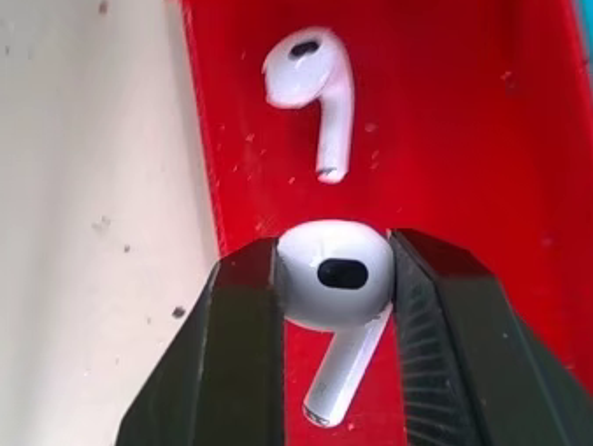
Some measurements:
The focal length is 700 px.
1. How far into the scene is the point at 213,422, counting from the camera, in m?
around 0.064 m
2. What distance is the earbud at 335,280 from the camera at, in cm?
around 10.0 cm
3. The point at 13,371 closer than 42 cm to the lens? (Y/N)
Y
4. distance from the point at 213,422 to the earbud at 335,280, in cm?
around 3.9 cm
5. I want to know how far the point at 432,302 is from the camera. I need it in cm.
around 7.8 cm
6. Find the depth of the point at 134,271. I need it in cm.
around 18.1 cm
